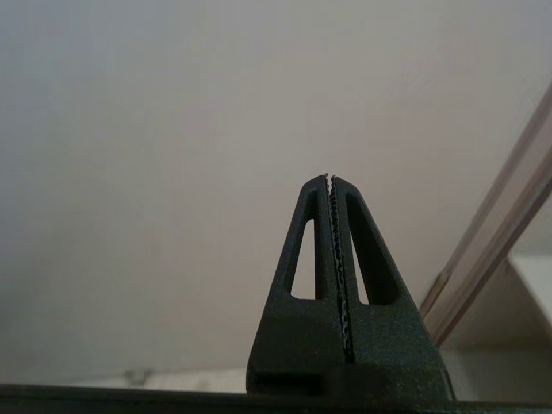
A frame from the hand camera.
Q1. Not the pixel distance, the real one: how far is the point at column 422, row 118 from the point at column 61, row 372?
[a] 48.4 cm [b] 15.4 cm [c] 86.0 cm [d] 27.3 cm
A1. c

Q2. Now determine: the point at column 422, row 118 or the point at column 150, row 326, which is farther from the camera?
[a] the point at column 422, row 118 [b] the point at column 150, row 326
A2. b

Q3. Estimate, in the real 3D scene, the distance from the point at column 45, row 297 to the point at column 150, row 326.
[a] 55.9 cm [b] 31.6 cm [c] 17.9 cm [d] 98.9 cm
A3. c

Q4. Say the depth of the point at column 45, row 297.
[a] 92.5 cm [b] 40.6 cm [c] 61.3 cm
A4. c

Q5. Depth-wise, which is further back, the point at column 321, row 169 or the point at column 61, row 372?
[a] the point at column 321, row 169 [b] the point at column 61, row 372
A5. b

Q6. Depth-wise, the point at column 279, row 162 or the point at column 42, row 371: which comes first?
[a] the point at column 42, row 371 [b] the point at column 279, row 162
A6. b

Q7. How far apart are the point at column 321, row 169 and the point at column 42, row 371 in real space, point to point?
[a] 141.7 cm [b] 74.2 cm
A7. b

